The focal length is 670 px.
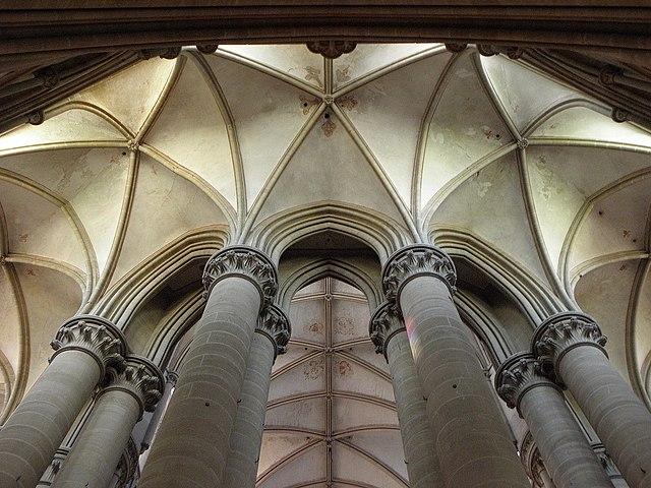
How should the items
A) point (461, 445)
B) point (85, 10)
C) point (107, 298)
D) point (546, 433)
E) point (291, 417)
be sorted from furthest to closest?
point (291, 417), point (107, 298), point (546, 433), point (461, 445), point (85, 10)

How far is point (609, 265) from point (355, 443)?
7983 mm

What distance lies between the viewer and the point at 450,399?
22.0ft

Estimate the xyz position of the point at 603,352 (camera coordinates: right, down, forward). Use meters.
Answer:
(3.82, 1.49, 9.15)

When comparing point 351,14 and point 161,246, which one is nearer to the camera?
point 351,14

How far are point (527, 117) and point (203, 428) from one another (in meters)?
8.71

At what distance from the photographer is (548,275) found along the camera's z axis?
11.2 m

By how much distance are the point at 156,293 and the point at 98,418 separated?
2.78 metres

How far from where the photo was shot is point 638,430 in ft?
24.3

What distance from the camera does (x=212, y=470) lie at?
6.00 meters

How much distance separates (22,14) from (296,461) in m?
14.3

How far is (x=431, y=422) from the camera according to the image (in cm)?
683

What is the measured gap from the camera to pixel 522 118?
485 inches

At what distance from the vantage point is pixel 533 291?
10.9 m

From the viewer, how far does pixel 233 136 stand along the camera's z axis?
1240 cm

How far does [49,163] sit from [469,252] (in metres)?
7.56

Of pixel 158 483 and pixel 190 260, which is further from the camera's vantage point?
pixel 190 260

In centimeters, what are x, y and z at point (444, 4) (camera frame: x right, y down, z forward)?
(98, -198, 551)

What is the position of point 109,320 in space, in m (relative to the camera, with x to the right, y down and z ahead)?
(-3.31, 1.18, 10.21)

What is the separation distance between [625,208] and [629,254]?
873 millimetres

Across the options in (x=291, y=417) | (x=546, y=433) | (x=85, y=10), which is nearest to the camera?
(x=85, y=10)

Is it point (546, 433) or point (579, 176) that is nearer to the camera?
point (546, 433)

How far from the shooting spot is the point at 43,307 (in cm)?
1294
